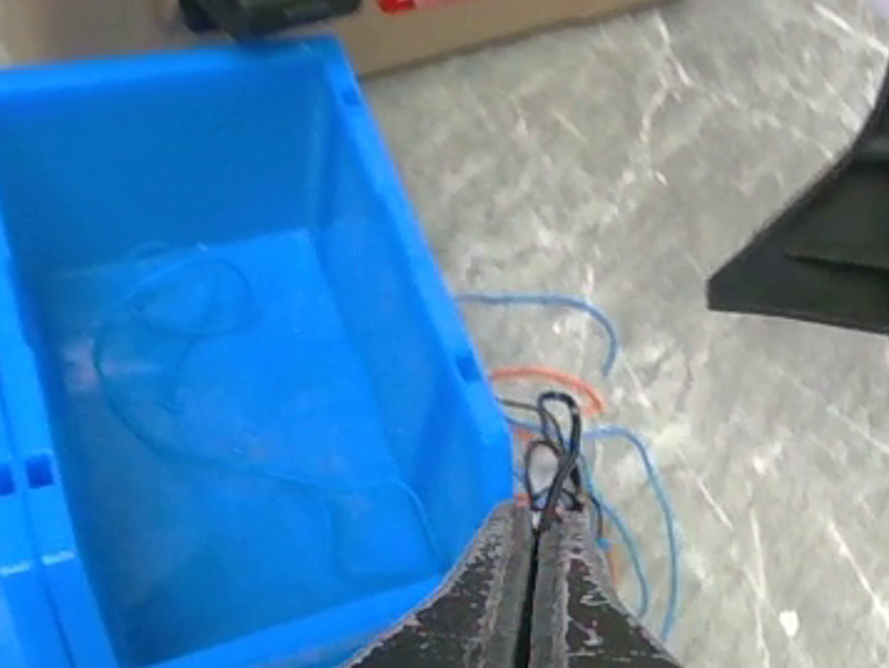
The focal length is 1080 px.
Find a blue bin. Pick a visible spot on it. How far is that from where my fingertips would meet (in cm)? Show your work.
Where the fingertips would meet: at (545, 532), depth ≈ 14.9 cm
Blue bin: at (252, 405), depth ≈ 47.8 cm
Forward = object depth - fingertip depth = 47.8 - 14.9 = 32.9 cm
Right of the fingertips ≈ -14.4 cm
Down from the fingertips ≈ -1.8 cm
Total distance = sqrt(forward^2 + right^2 + down^2) = sqrt(32.9^2 + (-14.4)^2 + (-1.8)^2) = 36.0 cm
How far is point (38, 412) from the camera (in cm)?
33.9
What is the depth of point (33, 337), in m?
0.38
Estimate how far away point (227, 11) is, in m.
0.41
